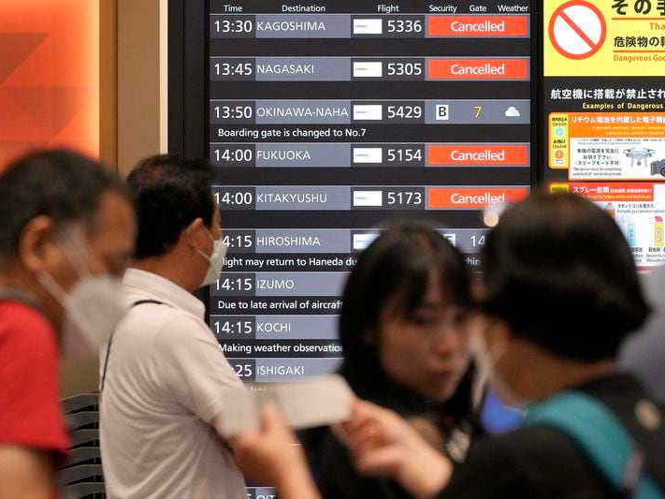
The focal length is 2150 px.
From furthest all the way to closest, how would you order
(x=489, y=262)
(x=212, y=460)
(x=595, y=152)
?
(x=595, y=152) > (x=212, y=460) > (x=489, y=262)

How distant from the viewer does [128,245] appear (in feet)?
10.4

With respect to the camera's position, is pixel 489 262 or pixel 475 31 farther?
pixel 475 31

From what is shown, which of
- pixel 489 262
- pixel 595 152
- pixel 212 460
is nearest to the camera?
pixel 489 262

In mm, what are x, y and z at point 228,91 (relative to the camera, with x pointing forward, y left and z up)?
(7935, 383, 583)

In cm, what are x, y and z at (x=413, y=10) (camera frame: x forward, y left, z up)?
(794, -30, 88)

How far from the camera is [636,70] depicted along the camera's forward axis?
7886 mm

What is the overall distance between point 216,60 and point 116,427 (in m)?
2.52

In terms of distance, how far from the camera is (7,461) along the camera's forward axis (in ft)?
8.92

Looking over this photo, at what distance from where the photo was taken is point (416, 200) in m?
7.94

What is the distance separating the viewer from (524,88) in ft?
26.0

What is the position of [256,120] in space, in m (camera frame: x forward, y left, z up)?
(7.96, 0.28, 0.48)

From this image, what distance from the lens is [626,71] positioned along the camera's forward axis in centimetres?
789

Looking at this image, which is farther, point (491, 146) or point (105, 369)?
point (491, 146)

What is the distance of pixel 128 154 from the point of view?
7964 millimetres

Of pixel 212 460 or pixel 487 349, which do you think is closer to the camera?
pixel 487 349

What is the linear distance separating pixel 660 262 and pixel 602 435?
545 cm

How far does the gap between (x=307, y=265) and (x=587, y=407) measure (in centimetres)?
545

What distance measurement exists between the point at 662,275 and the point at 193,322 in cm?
217

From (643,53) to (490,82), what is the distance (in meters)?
0.57

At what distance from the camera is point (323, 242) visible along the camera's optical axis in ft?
26.0

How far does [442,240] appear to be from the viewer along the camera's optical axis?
3.68 m

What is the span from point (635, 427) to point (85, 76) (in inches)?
226
